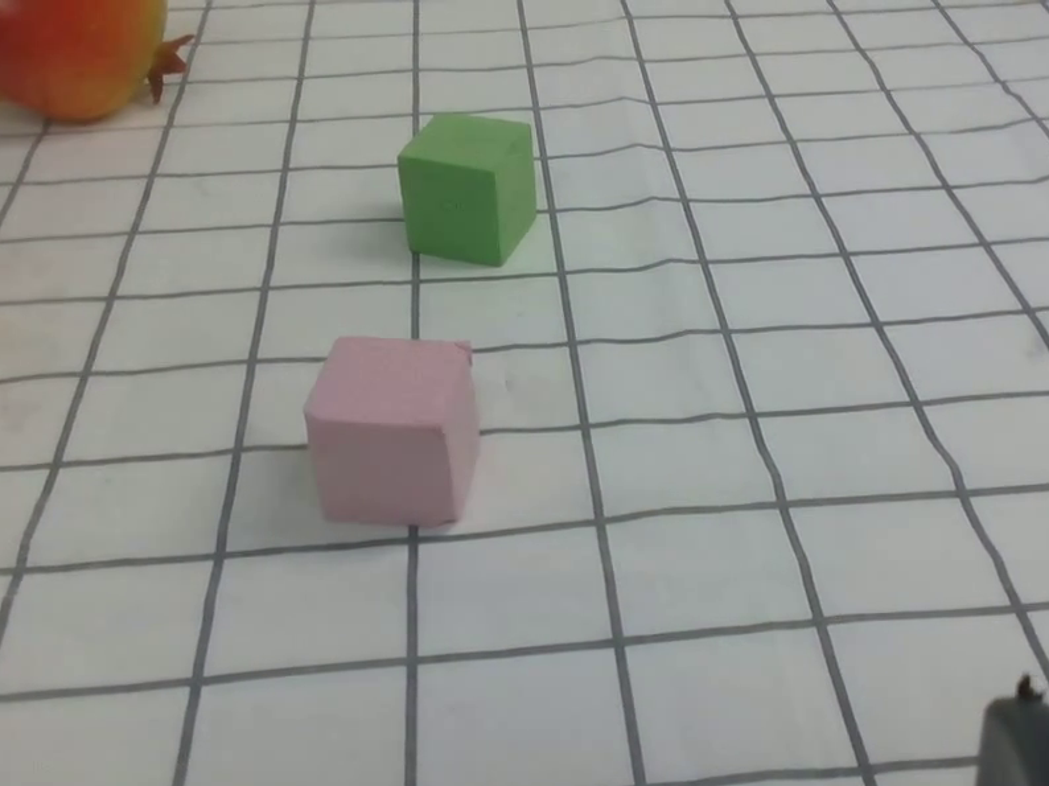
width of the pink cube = 4.4 cm.
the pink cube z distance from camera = 28.4 cm.
